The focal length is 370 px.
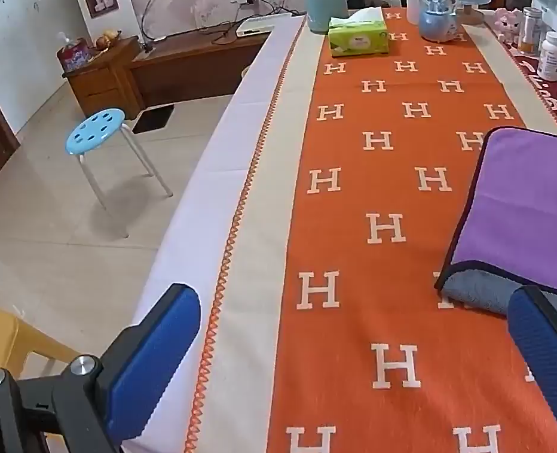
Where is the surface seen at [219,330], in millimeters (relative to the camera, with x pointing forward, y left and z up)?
(395, 68, -115)

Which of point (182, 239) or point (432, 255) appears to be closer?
point (432, 255)

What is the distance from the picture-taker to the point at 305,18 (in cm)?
99.0

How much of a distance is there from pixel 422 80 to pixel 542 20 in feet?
1.181

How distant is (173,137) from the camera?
6.952 feet

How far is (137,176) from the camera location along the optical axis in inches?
77.58

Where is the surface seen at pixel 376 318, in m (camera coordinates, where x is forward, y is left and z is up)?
(0.362, -0.098, -0.097)

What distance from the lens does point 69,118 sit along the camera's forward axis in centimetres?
280.6

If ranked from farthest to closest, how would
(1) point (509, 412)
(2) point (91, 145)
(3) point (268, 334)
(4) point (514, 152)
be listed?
(2) point (91, 145)
(4) point (514, 152)
(3) point (268, 334)
(1) point (509, 412)

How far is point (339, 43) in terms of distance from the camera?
73.6 centimetres

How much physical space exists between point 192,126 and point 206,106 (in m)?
0.221

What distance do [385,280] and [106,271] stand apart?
151.0 centimetres

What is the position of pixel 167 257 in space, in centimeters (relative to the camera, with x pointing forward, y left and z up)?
(48.3, 15.1, -4.3)

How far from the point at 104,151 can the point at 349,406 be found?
2.393 m

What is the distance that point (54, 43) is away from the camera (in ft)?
9.823

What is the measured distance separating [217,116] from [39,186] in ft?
4.633

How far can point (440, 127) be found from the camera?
533 mm

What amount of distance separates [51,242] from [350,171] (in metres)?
1.914

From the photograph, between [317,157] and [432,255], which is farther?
[317,157]

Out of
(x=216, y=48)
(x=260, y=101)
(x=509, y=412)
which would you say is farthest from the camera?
(x=216, y=48)

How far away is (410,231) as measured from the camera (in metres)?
0.421

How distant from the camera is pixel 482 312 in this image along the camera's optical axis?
33.2 centimetres

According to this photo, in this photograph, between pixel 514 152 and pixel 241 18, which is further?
pixel 241 18
